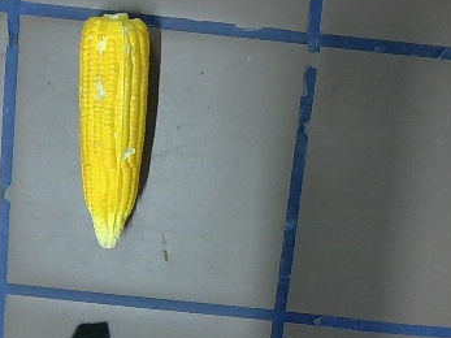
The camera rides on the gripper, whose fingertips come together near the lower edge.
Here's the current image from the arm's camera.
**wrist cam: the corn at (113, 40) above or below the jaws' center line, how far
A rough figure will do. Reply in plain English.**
In the eye-in-hand camera, the up/down gap between the gripper's aim and the corn is 8 cm up.

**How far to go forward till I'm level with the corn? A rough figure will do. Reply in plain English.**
The forward distance from the fingertips along the gripper's axis to the corn is 29 cm.

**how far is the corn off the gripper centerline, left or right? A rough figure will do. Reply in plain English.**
Seen from the wrist camera, the corn is offset from the fingertips by 11 cm to the left.

